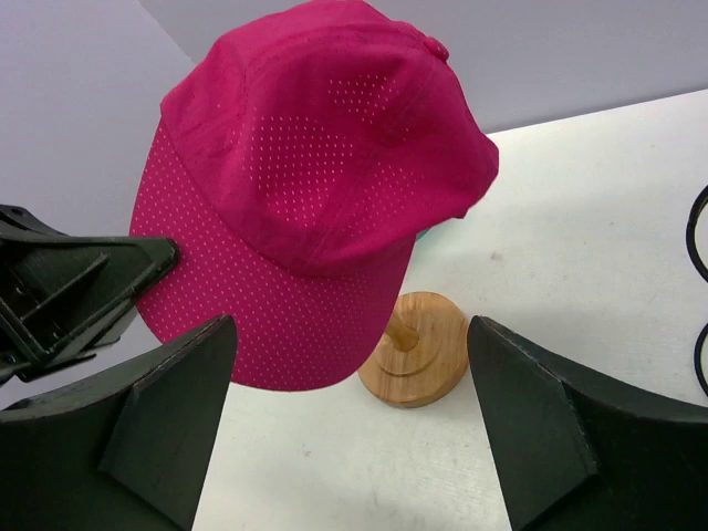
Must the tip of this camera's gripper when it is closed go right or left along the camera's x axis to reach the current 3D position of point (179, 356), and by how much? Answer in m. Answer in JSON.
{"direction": "left", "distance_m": 0.038}

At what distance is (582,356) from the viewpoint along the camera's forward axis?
453mm

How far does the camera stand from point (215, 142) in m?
0.213

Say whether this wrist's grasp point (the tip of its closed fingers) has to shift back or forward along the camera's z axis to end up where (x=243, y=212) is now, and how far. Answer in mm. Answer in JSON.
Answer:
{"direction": "forward", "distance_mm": 58}

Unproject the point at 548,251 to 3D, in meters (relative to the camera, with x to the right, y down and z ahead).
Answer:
(0.248, -0.016, 0.547)

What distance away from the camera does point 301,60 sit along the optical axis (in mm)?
192

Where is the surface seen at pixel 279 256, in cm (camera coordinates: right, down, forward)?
(-3.6, -0.4, 21.7)

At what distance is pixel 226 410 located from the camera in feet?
2.254

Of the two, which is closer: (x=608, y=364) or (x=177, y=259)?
(x=177, y=259)

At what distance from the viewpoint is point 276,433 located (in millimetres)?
611

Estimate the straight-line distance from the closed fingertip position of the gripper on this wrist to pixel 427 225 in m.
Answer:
0.096

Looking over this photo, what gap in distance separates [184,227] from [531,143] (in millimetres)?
604

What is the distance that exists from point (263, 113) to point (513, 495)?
17.3 centimetres

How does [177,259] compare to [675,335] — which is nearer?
[177,259]

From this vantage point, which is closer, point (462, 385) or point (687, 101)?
point (462, 385)

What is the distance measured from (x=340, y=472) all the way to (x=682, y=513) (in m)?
0.520

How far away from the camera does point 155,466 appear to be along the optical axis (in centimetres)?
9.0

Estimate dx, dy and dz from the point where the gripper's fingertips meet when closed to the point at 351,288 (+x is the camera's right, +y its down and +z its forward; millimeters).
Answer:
(3, -5, 100)

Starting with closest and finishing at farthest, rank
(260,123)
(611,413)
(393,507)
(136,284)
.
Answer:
1. (611,413)
2. (260,123)
3. (136,284)
4. (393,507)

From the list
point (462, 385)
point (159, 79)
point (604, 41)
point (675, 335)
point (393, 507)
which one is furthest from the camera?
point (159, 79)

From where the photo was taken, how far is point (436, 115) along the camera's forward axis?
206 millimetres

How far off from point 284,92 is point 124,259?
117mm

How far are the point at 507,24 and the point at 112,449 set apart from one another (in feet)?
2.219

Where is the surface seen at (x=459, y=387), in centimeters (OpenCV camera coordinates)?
(12.5, 14.4, 50.5)

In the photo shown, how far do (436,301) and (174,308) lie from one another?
39.9 centimetres

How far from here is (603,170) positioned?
0.574m

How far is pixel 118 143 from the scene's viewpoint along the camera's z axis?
0.712 m
